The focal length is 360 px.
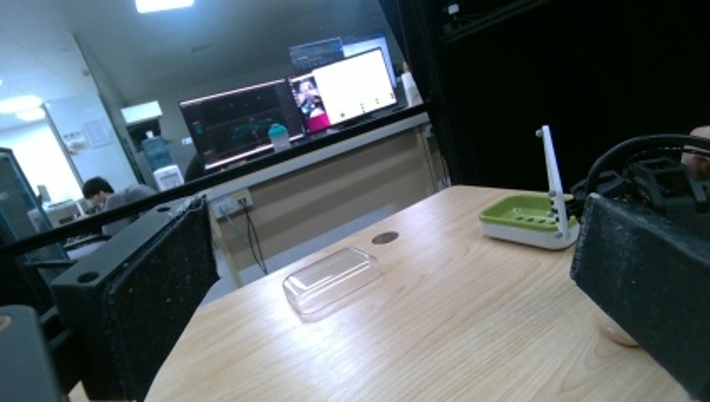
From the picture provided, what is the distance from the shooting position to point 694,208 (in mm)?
224

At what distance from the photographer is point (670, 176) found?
0.234 metres

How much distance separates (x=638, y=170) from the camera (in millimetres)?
246

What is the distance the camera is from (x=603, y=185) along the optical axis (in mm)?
255

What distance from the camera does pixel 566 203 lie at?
0.272m
